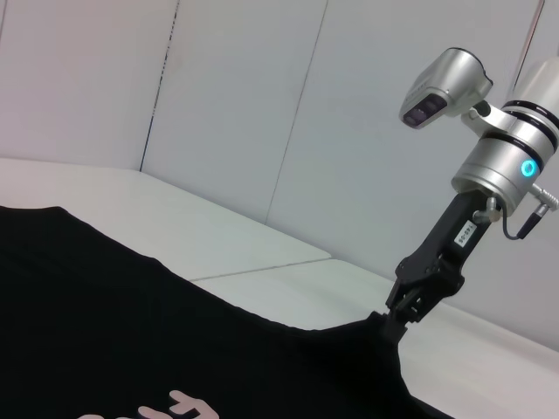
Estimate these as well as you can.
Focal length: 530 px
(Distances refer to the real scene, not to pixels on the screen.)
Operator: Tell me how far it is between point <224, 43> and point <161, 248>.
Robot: 57.1 centimeters
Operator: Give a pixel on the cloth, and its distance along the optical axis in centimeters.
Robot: <365, 349>, 51.7 centimeters
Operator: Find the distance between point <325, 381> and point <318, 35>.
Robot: 74.6 centimeters
